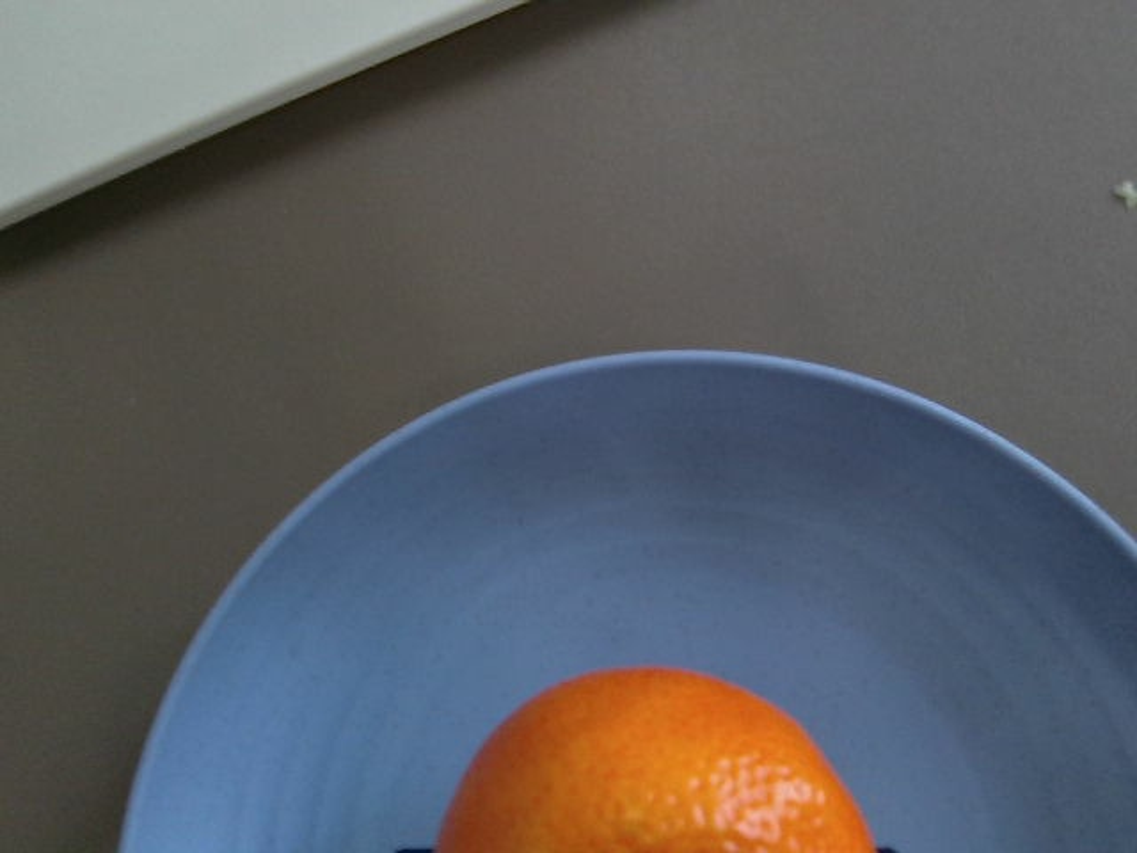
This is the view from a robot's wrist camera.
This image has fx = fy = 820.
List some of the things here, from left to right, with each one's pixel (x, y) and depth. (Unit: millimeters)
1. white board: [91, 93]; 223 mm
2. orange fruit: [629, 759]; 128 mm
3. blue plate: [951, 619]; 175 mm

